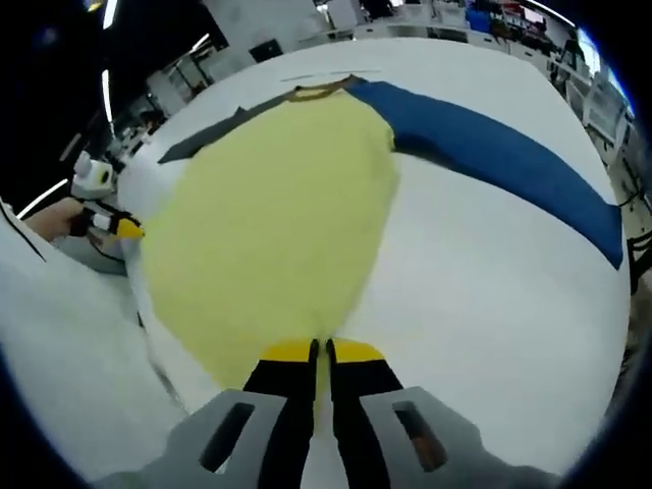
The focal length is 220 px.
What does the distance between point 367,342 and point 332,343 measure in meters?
0.023

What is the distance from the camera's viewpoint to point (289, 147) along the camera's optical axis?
0.759ft

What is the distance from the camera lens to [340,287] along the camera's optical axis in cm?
13.2

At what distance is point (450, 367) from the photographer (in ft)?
0.286

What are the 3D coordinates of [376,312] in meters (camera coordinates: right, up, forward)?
(0.031, -0.039, 0.117)

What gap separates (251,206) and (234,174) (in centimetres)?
7.7

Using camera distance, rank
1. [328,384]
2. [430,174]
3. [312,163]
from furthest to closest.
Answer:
[312,163]
[430,174]
[328,384]

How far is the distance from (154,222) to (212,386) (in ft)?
0.940

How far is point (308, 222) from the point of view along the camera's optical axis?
165 mm

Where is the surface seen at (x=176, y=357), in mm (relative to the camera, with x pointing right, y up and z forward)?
(-130, -100, 141)

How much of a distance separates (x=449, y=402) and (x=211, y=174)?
351 mm

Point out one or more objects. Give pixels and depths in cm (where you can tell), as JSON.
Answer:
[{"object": "blue sleeve", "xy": [499, 153]}, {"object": "black sleeve", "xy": [205, 133], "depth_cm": 41.2}]

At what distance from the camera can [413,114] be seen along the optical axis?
0.196 m

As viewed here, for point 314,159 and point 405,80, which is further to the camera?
point 405,80

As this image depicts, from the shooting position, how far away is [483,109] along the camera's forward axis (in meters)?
0.177

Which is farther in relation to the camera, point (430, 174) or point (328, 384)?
point (430, 174)

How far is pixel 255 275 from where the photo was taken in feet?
0.515

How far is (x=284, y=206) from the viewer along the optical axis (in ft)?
0.598
